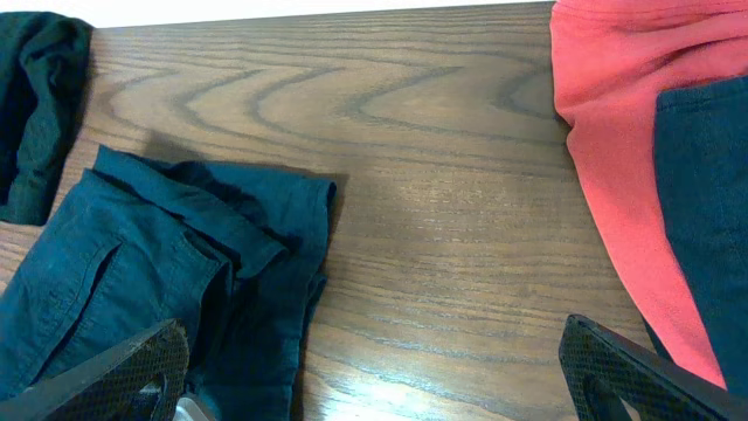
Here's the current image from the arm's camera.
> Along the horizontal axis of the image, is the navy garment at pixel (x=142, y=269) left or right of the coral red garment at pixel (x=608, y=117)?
left
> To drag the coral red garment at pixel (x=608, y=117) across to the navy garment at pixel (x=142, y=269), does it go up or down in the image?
down
